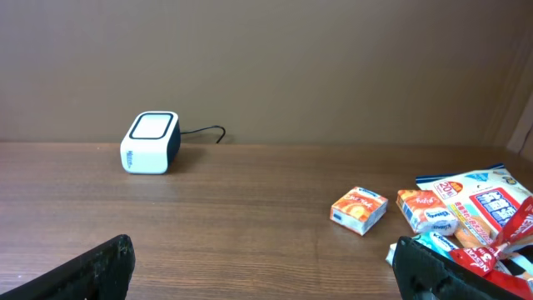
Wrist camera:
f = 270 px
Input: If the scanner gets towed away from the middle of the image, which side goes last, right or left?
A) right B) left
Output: A
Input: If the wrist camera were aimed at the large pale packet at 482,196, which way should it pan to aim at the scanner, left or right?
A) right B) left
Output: B
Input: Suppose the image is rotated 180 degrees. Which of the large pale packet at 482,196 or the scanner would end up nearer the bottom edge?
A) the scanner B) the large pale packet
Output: A
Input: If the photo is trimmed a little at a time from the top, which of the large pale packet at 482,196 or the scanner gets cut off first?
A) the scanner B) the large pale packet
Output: A
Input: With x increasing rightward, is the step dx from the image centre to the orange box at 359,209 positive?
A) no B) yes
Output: B
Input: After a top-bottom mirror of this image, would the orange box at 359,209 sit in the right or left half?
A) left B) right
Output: B
